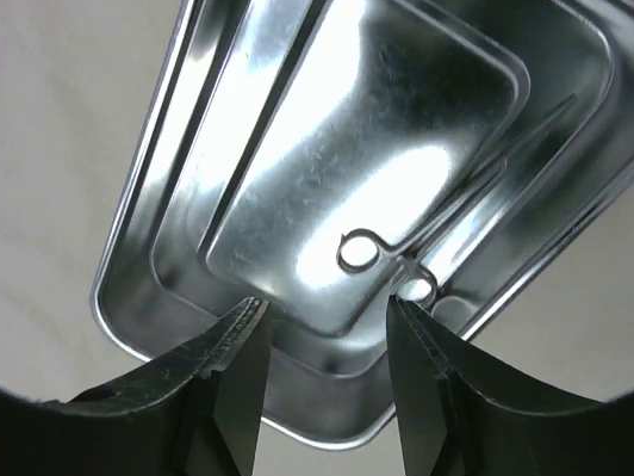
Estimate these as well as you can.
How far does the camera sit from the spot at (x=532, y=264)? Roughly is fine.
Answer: 21 cm
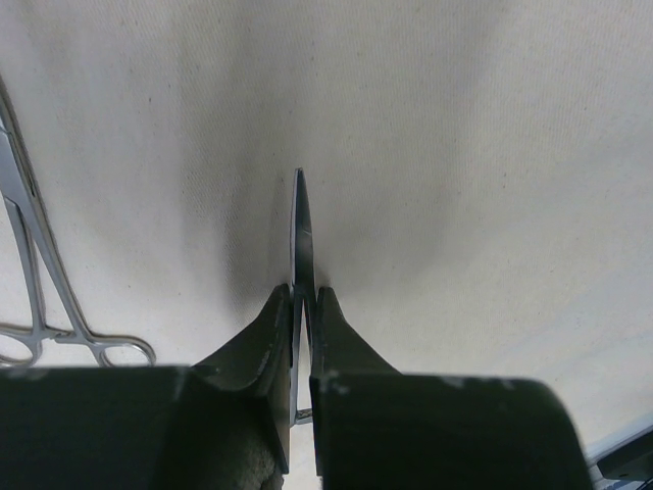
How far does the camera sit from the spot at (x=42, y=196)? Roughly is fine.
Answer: 12 cm
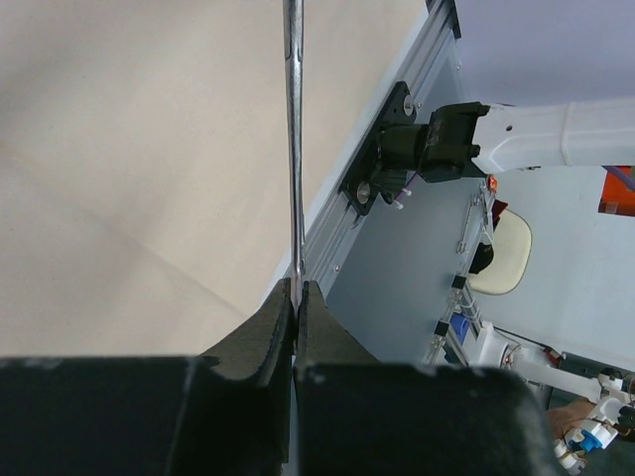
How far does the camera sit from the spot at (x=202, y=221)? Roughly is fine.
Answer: 34 cm
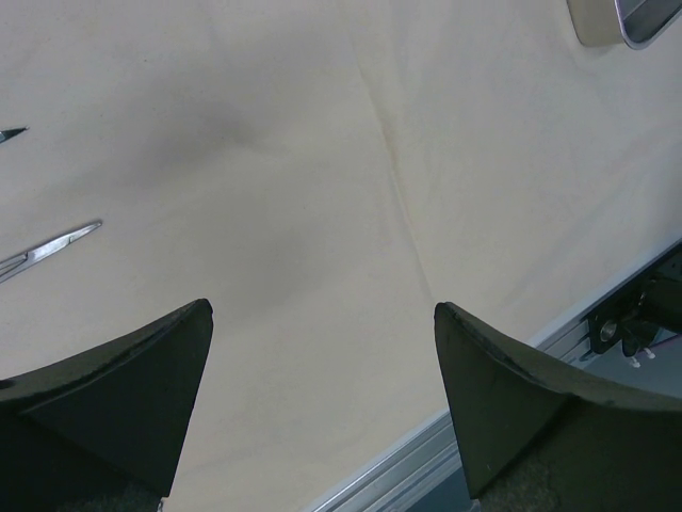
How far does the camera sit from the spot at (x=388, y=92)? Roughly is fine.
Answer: 31 cm
